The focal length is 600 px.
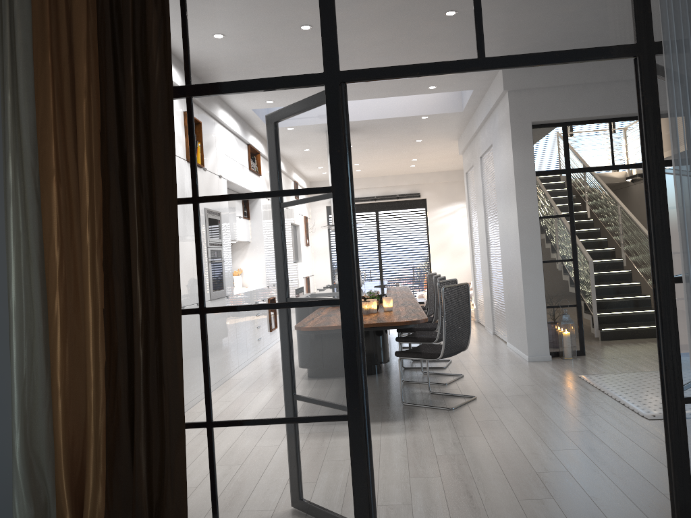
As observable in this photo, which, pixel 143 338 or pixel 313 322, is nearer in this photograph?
pixel 143 338

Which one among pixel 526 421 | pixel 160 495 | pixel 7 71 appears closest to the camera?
pixel 160 495

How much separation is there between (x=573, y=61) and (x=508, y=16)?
0.35m

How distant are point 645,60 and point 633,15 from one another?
21cm

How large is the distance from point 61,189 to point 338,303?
129 cm

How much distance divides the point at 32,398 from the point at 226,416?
0.81 meters

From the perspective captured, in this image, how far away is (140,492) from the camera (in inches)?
92.8

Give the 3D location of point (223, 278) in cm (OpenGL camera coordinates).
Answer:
(-56, -16, -276)

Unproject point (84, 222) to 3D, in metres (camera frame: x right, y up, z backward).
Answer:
(-1.07, 0.08, -2.45)

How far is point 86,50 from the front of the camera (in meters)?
2.52

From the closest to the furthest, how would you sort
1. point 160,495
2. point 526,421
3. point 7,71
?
point 160,495, point 7,71, point 526,421

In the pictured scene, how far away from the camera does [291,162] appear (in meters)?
2.75

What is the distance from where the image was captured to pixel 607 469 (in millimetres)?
3393

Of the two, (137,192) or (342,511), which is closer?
(137,192)

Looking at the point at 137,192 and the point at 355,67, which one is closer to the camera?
the point at 137,192

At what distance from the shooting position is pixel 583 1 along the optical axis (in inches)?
105

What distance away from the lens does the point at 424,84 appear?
7274mm

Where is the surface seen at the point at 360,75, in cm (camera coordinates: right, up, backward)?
(7, 76, -272)

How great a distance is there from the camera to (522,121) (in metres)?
6.79

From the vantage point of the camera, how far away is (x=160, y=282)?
2388mm

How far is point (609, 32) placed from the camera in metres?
2.66

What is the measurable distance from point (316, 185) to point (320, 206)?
3.7 inches

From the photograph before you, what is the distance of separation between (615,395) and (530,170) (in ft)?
9.12
